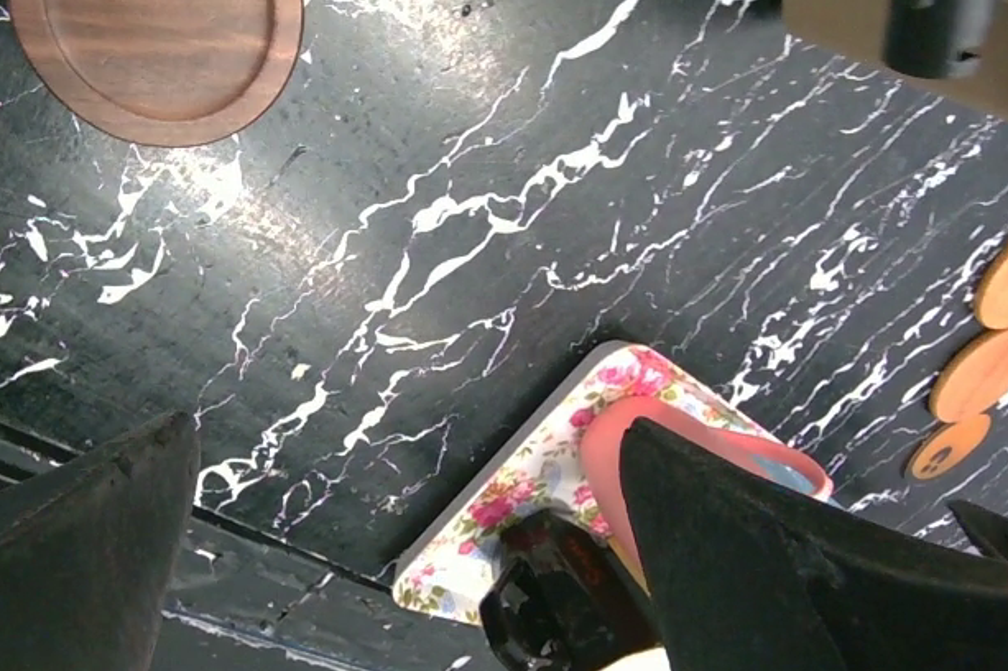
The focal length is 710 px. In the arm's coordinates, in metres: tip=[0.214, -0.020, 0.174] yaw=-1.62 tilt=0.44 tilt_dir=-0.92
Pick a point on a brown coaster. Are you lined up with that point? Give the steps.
Brown coaster: at (157, 22)
Spot straight below the gripper: (272, 167)
Gap right in the picture ≈ -0.033 m
Gap up in the picture ≈ 0.055 m
Picture right, in the arm's axes = (cos(yaw), sin(yaw)) = (cos(-1.62), sin(-1.62)) = (-0.049, -0.999)
Picture up, in the arm's axes = (-sin(yaw), cos(yaw)) = (0.999, -0.049)
Move = gap right × picture right + gap up × picture up = -0.033 × (-0.049, -0.999) + 0.055 × (0.999, -0.049) = (0.057, 0.030) m
Target = tip + move = (0.214, -0.020) + (0.057, 0.030) = (0.271, 0.010) m
Length of the move = √(0.057² + 0.030²) = 0.064 m
Lined up (within 0.02 m)? 0.064 ≥ 0.02, so no
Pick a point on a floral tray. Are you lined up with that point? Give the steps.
Floral tray: at (530, 482)
Spot straight below the gripper: (272, 167)
Gap right in the picture ≈ 0.130 m
Gap up in the picture ≈ -0.210 m
Picture right, in the arm's axes = (cos(yaw), sin(yaw)) = (cos(-1.62), sin(-1.62)) = (-0.049, -0.999)
Picture up, in the arm's axes = (-sin(yaw), cos(yaw)) = (0.999, -0.049)
Move = gap right × picture right + gap up × picture up = 0.130 × (-0.049, -0.999) + (-0.210) × (0.999, -0.049) = (-0.216, -0.120) m
Target = tip + move = (0.214, -0.020) + (-0.216, -0.120) = (-0.002, -0.140) m
Length of the move = √((-0.216)² + (-0.120)²) = 0.247 m
Lined up (within 0.02 m)? 0.247 ≥ 0.02, so no
